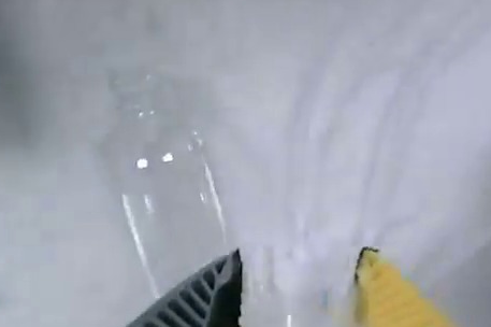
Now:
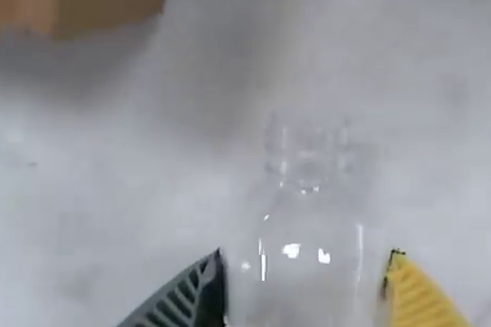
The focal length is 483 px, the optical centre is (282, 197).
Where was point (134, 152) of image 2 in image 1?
out of view
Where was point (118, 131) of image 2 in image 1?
out of view
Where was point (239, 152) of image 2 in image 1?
[67, 140]
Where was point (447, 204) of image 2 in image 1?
[226, 118]
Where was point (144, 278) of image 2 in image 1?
[51, 264]
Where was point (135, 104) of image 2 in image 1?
out of view
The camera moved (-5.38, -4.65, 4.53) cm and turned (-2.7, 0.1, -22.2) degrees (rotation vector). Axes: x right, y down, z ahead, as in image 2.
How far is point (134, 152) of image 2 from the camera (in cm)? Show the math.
Match in image 1: out of view, so can't triangulate
Estimated depth ≈ 14.0 cm
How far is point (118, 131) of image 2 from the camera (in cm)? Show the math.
Match in image 1: out of view, so can't triangulate
Estimated depth ≈ 13.8 cm
